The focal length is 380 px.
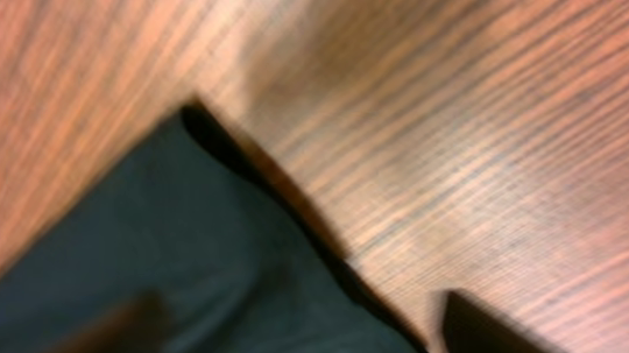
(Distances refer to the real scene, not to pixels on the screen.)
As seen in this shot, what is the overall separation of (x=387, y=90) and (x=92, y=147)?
14.8 cm

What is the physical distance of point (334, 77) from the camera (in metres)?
0.166

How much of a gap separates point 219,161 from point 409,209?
0.100 m

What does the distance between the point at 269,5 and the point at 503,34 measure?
9.6 cm

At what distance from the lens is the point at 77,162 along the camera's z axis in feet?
0.629

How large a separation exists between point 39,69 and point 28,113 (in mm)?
25

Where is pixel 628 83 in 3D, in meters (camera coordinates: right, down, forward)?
(0.133, -0.039, 0.162)

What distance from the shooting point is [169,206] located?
0.659ft

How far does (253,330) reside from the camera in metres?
0.243

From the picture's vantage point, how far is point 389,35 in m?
0.157

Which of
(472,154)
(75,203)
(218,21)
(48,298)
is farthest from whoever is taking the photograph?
(48,298)

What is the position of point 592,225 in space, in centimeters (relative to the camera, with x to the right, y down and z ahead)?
(14.1, 2.5, 19.6)

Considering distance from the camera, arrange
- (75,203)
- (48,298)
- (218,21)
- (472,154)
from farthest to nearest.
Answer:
1. (48,298)
2. (75,203)
3. (472,154)
4. (218,21)

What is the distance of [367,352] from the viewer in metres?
0.249

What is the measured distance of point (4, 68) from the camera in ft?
0.555

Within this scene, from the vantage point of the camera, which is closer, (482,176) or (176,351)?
(482,176)

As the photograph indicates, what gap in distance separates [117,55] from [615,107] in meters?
0.221

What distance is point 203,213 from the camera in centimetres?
20.2

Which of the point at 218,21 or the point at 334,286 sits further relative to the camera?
the point at 334,286

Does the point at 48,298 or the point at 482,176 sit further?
the point at 48,298

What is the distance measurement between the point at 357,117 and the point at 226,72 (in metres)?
0.062

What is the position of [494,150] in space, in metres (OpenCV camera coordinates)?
(0.084, -0.012, 0.179)

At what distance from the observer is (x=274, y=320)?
238mm
